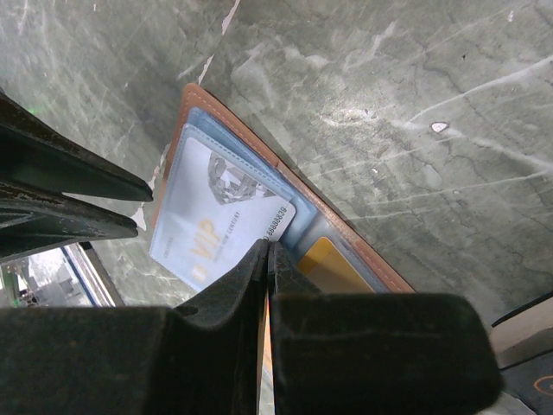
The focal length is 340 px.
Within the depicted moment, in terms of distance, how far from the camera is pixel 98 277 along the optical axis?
1.202ft

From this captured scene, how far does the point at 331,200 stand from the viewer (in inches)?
5.07

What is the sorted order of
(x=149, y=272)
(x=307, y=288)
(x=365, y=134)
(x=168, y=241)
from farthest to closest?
(x=149, y=272), (x=168, y=241), (x=365, y=134), (x=307, y=288)

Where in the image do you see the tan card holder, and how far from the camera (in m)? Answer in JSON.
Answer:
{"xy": [285, 169], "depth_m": 0.138}

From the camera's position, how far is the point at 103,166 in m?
0.151

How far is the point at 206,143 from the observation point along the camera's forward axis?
0.486 feet

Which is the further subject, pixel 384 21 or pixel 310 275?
pixel 310 275

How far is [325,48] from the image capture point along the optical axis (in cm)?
11.1

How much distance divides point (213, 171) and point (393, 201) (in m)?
0.077

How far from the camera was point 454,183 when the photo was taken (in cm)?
9.8

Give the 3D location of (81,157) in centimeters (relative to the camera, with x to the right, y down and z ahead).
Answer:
(-8.7, -2.0, 14.6)

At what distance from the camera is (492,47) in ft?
0.271

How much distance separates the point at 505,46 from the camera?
8.1 cm

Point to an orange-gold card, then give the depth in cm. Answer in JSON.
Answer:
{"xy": [326, 258], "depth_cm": 13.3}

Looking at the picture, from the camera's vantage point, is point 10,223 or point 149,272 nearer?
point 10,223

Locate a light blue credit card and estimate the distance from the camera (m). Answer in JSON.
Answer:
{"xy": [214, 226], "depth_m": 0.160}

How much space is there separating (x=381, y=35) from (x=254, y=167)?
0.067 meters

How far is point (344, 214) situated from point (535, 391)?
0.073 meters

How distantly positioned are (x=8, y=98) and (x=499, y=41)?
16.8cm

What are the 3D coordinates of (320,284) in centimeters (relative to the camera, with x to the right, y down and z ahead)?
(1.5, 3.2, 13.8)
